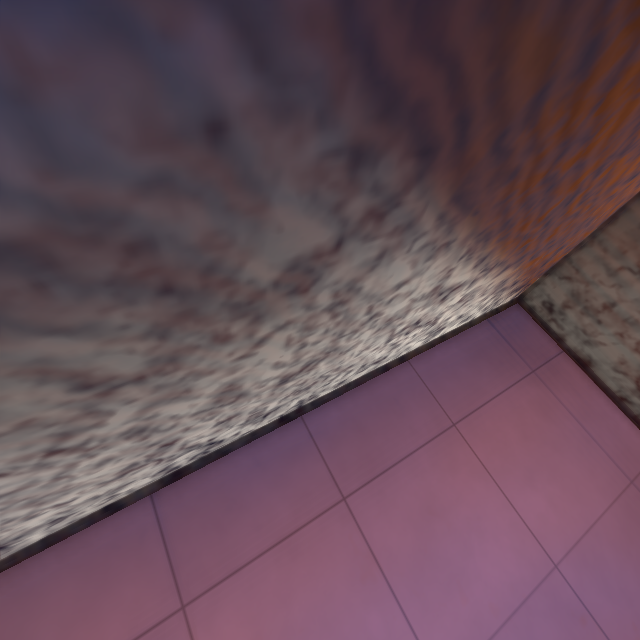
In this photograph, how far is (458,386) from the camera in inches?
30.95

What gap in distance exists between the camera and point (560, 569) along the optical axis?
614 mm

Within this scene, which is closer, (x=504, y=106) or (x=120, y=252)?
(x=120, y=252)

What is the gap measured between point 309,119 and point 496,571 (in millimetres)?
783

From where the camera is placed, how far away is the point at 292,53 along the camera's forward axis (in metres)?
0.134

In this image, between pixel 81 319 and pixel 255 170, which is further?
pixel 81 319

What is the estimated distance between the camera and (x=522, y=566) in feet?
1.988

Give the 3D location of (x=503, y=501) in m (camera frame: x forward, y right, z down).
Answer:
(0.662, 0.376, 0.372)

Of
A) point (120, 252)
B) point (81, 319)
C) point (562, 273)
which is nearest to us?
point (120, 252)

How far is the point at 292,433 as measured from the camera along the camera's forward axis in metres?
0.663

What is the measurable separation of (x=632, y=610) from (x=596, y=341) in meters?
0.554

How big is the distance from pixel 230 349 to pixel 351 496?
0.458m

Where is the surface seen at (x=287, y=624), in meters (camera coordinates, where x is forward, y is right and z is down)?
(0.509, -0.051, 0.480)

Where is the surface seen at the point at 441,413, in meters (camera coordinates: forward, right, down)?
(0.741, 0.279, 0.214)

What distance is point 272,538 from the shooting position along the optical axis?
564 mm

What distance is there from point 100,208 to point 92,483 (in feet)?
1.410

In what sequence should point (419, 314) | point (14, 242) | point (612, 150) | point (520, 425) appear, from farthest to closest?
1. point (520, 425)
2. point (419, 314)
3. point (612, 150)
4. point (14, 242)

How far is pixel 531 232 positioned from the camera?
1.674ft

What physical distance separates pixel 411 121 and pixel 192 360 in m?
0.254

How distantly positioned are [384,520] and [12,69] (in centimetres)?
71.5

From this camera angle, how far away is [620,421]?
81.1 centimetres

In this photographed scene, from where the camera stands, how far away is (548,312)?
91.6 centimetres
